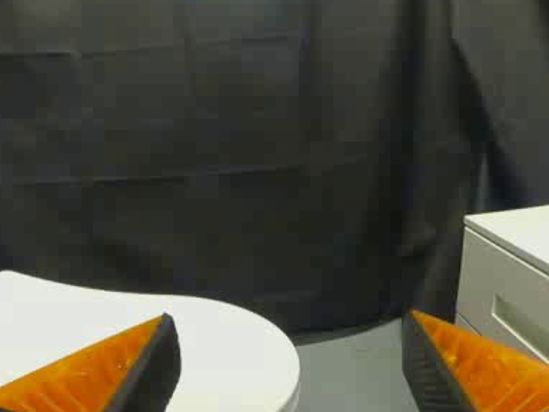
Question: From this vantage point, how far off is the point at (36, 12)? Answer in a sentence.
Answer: Looking through the camera, the point at (36, 12) is about 1.008 meters away.

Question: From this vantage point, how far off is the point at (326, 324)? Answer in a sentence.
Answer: Looking through the camera, the point at (326, 324) is about 1.299 meters away.

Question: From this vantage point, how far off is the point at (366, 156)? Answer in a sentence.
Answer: Looking through the camera, the point at (366, 156) is about 1.217 meters away.

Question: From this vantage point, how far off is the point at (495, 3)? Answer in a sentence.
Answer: Looking through the camera, the point at (495, 3) is about 0.903 meters away.

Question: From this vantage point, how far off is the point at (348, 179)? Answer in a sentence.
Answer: Looking through the camera, the point at (348, 179) is about 1.224 meters away.

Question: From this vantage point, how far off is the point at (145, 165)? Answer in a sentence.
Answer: Looking through the camera, the point at (145, 165) is about 1.139 meters away.

